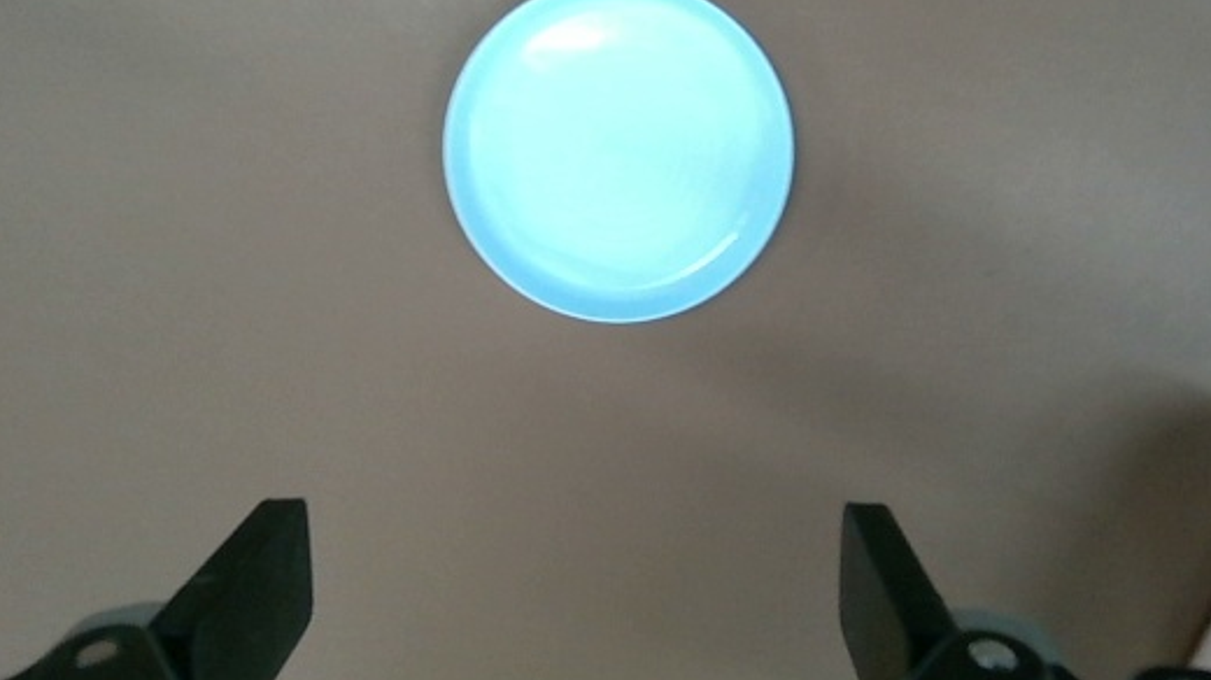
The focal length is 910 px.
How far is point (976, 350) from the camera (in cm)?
51.5
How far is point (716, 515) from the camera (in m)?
0.533
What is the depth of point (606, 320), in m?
0.500
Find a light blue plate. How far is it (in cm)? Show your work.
Position in the image: (615, 131)
Opposite edges: (495, 26), (742, 273)
Size in pixels = √((742 - 495)² + (273 - 26)²) = 349 px
Real size ≈ 18.8 cm
Distance = focal length × real size / size in pixels = 910 × 18.8 / 349 = 49.0 cm
